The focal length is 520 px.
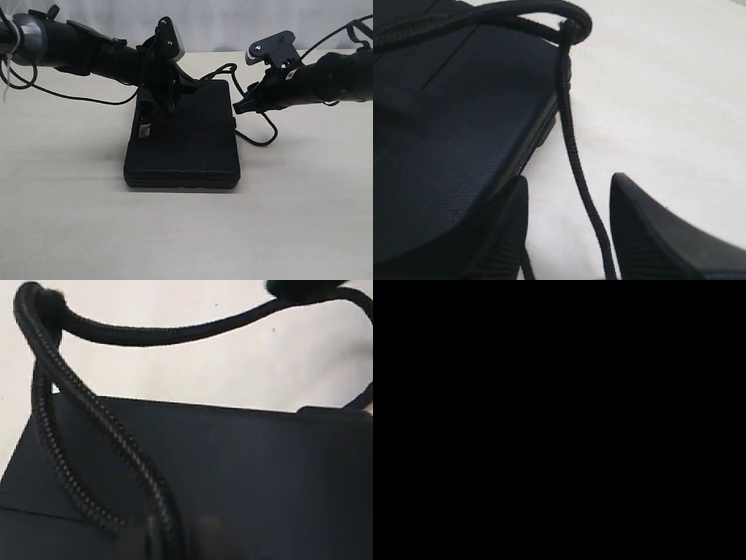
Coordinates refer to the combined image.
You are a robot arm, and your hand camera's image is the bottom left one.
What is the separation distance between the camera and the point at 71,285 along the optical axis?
378mm

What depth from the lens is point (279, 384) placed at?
286 millimetres

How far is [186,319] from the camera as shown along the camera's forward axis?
33.1cm

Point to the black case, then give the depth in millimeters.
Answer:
(317, 476), 188 millimeters

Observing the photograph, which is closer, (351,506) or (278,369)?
(351,506)

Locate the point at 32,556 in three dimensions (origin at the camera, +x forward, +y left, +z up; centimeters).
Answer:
(19.3, 5.7, -5.1)

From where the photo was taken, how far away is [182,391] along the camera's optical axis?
299mm

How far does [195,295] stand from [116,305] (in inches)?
2.14

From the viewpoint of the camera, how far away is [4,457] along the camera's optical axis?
30.3 centimetres

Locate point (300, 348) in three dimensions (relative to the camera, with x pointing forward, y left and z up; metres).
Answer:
(0.296, -0.063, 0.040)

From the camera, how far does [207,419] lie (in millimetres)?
211

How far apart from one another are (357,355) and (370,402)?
0.032m

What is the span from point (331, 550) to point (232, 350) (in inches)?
6.30

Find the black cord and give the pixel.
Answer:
(116,430)

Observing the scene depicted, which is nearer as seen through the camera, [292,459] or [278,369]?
[292,459]

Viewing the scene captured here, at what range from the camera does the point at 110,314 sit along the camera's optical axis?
351mm

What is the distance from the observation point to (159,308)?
0.343 meters

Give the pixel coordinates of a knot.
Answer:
(41,305)

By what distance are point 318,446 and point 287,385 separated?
0.307 feet
